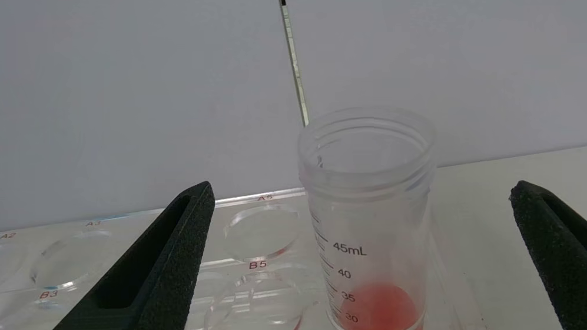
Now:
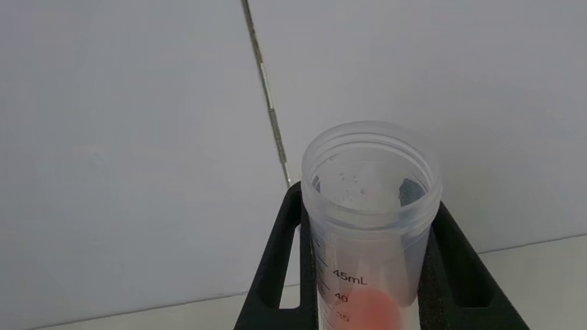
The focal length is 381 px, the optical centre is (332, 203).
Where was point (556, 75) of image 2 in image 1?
out of view
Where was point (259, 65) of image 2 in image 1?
out of view
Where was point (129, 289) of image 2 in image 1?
[57, 182]
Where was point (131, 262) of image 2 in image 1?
[52, 132]
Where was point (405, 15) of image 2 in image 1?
out of view
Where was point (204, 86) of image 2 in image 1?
out of view
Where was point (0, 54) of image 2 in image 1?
out of view
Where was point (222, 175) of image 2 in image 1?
out of view
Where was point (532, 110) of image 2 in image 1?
out of view
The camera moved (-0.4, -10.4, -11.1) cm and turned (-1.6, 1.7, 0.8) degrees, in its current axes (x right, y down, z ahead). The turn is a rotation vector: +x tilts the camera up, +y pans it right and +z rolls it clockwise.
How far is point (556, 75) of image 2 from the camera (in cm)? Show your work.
Same point in image 1: out of view, so can't triangulate
Depth: about 27.9 cm
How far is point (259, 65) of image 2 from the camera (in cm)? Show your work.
Same point in image 1: out of view, so can't triangulate
Depth: about 23.9 cm
